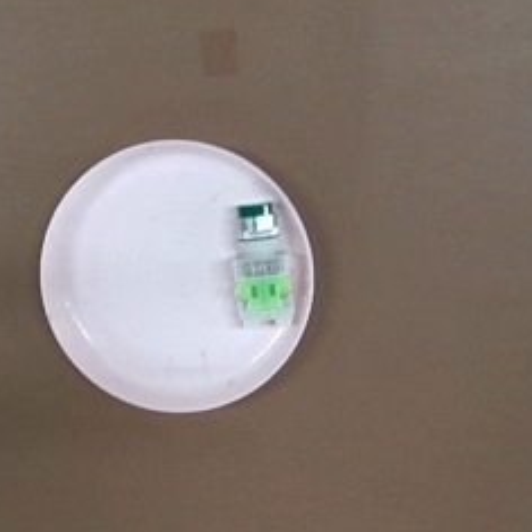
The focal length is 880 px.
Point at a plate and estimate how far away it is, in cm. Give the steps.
Position in the image: (140, 242)
Opposite edges: (41, 276), (314, 276)
Apparent size = 314 - 41 = 273 px
True size ≈ 18.6 cm
Depth = focal length × true size / apparent size = 880 × 18.6 / 273 = 60.0 cm
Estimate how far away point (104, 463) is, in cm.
62.4
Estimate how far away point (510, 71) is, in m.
0.567
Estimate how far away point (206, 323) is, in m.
0.604
